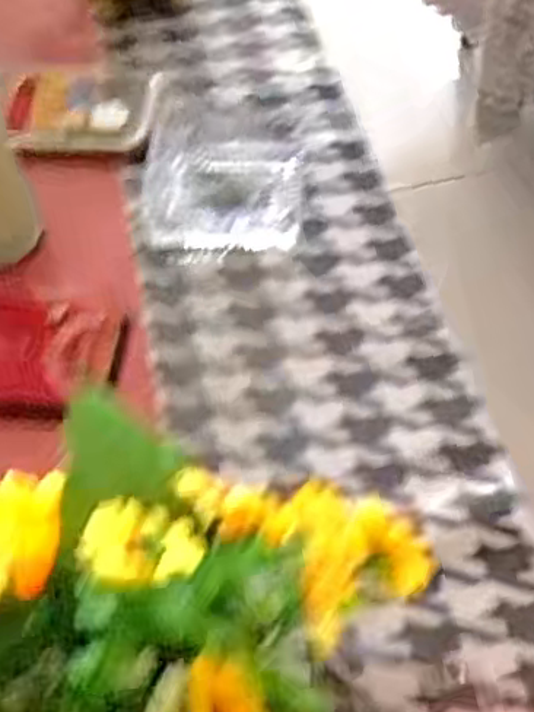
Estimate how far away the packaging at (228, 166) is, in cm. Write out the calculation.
Endpoints: (137, 173), (304, 173)
True size ≈ 11.2 cm
Size in the image = 304 − 137 = 167 px
Focal length ≈ 880 px
Depth = focal length × true size / size in the image = 880 × 11.2 / 167 = 59.0 cm
